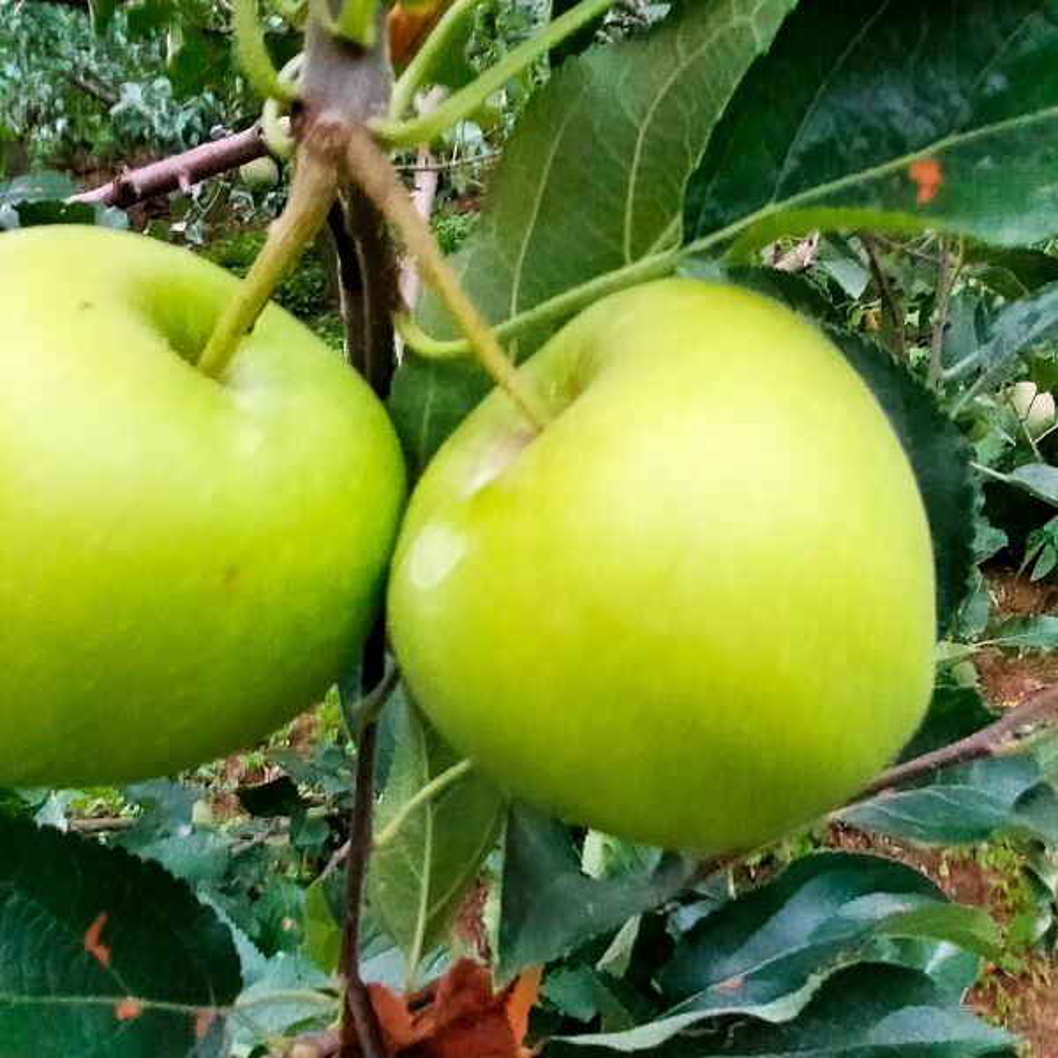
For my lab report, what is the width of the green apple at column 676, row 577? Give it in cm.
6.3 centimeters
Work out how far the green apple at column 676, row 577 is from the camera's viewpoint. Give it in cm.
23.1 centimeters
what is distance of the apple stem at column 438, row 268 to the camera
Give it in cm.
25.6 centimeters
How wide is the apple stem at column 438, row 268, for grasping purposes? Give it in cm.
0.3 centimeters
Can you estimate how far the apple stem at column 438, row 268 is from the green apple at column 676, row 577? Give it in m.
0.052 meters
